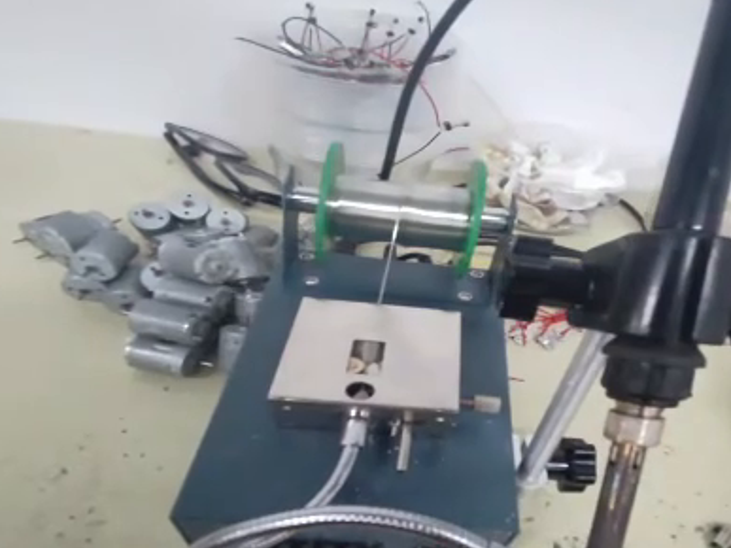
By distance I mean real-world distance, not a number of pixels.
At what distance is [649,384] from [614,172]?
40.4 cm

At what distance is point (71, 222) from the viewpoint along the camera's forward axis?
1.254 feet

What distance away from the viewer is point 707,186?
0.128m

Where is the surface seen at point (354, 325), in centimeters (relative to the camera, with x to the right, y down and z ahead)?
(-0.4, 2.6, 23.9)

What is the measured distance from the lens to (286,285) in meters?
0.297

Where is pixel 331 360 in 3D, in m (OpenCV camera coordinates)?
(-0.012, 0.042, 0.222)

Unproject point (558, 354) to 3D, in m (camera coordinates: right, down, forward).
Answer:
(0.117, 0.065, 0.361)

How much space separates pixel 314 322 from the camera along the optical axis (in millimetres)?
240

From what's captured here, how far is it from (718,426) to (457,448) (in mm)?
188

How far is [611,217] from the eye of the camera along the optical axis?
495 millimetres

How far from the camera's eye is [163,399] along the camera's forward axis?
31.7 centimetres

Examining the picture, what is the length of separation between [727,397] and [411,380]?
0.232m

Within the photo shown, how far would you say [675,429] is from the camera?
306 millimetres

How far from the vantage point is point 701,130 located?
0.425 ft

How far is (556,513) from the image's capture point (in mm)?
258

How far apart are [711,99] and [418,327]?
14.3 cm
